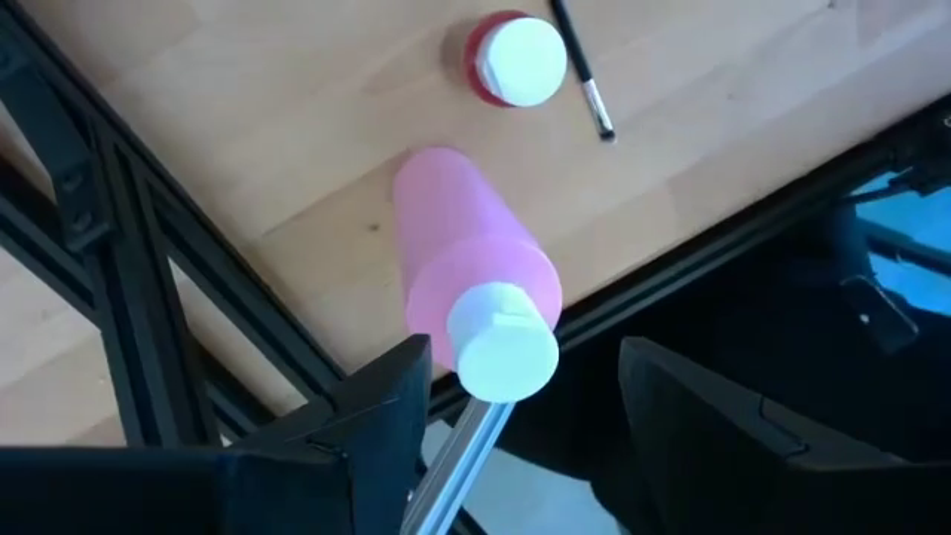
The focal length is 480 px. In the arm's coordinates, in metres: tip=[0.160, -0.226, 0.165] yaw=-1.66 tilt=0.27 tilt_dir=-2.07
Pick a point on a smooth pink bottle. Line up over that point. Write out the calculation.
Smooth pink bottle: pixel (464, 268)
Where the gripper would land: (516, 342)
Error right in the picture ≈ -0.006 m
Error up in the picture ≈ 0.006 m
Picture right, in the arm's axes = (cos(yaw), sin(yaw)) = (cos(-1.66), sin(-1.66)) = (-0.089, -0.996)
Picture up, in the arm's axes = (-sin(yaw), cos(yaw)) = (0.996, -0.089)
Move = error right × picture right + error up × picture up = -0.006 × (-0.089, -0.996) + 0.006 × (0.996, -0.089) = (0.007, 0.005) m
Target = tip + move = (0.160, -0.226) + (0.007, 0.005) = (0.167, -0.221) m
Length of the move = √(0.007² + 0.005²) = 0.009 m
Lined up to begin with (within 0.02 m)? 0.009 < 0.02, so yes
